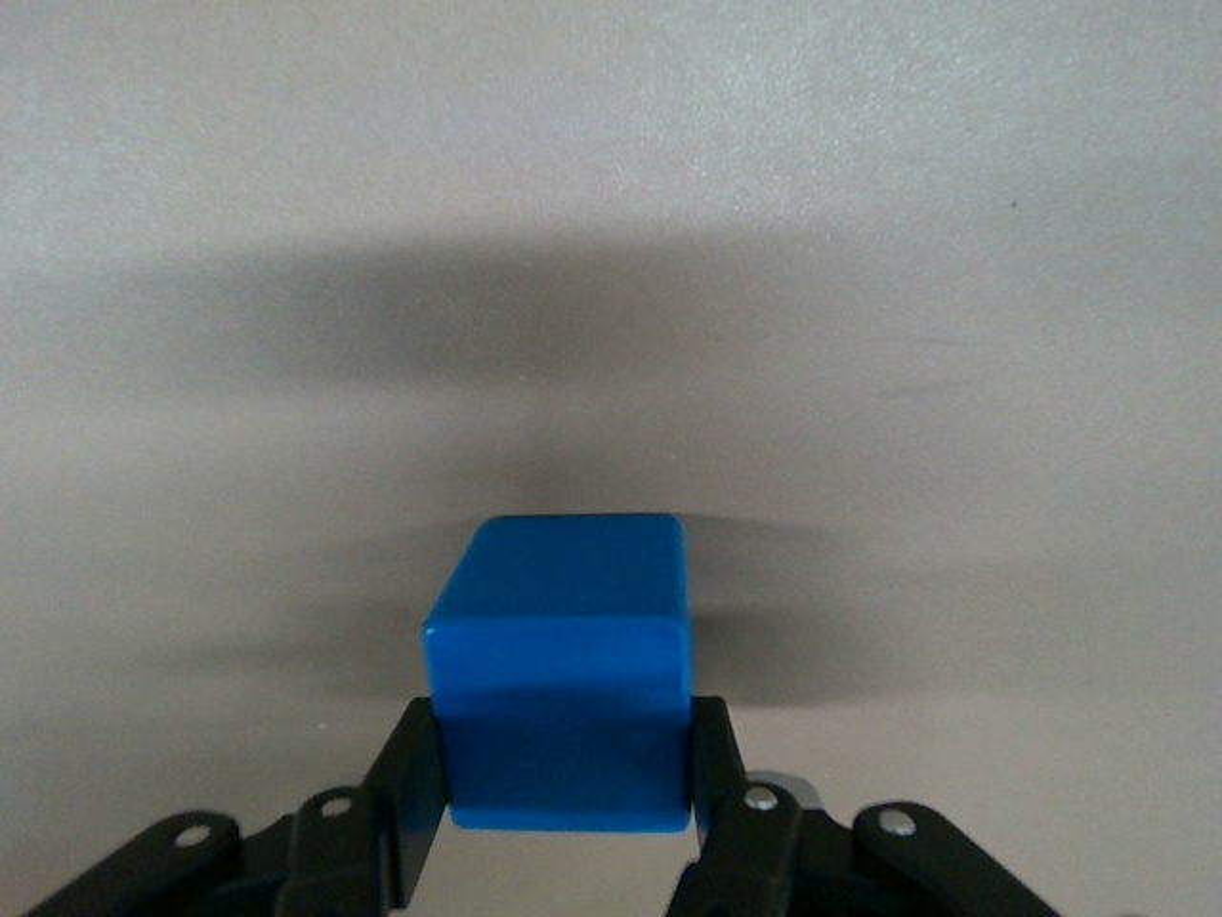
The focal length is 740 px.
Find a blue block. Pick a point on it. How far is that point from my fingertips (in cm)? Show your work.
Where the fingertips would meet: pixel (566, 730), depth ≈ 16.4 cm
Blue block: pixel (558, 631), depth ≈ 13.4 cm
Forward = object depth - fingertip depth = 13.4 - 16.4 = -3.0 cm
Right of the fingertips ≈ 0.0 cm
Down from the fingertips ≈ -2.9 cm
Total distance = √(forward² + right² + down²) = √((-3.0)² + 0.0² + (-2.9)²) = 4.2 cm
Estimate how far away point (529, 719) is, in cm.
13.9
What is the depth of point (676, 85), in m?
0.145
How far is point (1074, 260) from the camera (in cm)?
15.1
